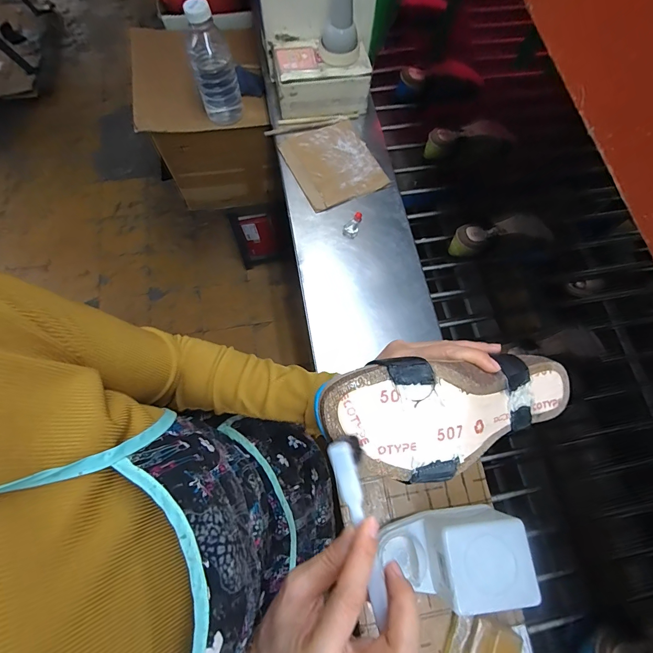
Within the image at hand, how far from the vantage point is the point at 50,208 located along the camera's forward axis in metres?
1.812

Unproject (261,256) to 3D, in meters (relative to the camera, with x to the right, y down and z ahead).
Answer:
(-0.277, -0.300, 1.525)

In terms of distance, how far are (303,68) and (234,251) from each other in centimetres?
90.6

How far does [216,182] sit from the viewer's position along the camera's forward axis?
1.076 metres

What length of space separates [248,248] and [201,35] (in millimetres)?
817

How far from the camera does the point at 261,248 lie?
4.882 feet

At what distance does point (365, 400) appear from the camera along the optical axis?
227 millimetres

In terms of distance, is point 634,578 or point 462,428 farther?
point 634,578

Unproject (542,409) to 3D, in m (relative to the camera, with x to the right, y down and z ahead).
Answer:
(0.186, 0.072, 0.291)

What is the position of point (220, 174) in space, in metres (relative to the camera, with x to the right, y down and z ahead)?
(-0.308, -0.442, 1.046)

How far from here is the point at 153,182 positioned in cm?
171.1

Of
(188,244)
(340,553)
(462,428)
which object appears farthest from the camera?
(188,244)

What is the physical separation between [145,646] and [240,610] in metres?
0.047

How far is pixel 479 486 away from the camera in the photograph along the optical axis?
53.9 cm

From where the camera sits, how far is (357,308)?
660mm

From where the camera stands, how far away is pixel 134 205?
1740 mm

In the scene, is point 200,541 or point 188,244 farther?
point 188,244

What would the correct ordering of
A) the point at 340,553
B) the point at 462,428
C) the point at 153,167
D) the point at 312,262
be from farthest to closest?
1. the point at 153,167
2. the point at 312,262
3. the point at 462,428
4. the point at 340,553

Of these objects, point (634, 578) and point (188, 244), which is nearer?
point (634, 578)

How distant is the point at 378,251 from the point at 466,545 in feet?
1.662

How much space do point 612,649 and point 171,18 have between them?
1643 mm

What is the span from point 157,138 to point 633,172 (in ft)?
3.289

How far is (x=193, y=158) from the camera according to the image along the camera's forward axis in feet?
3.209
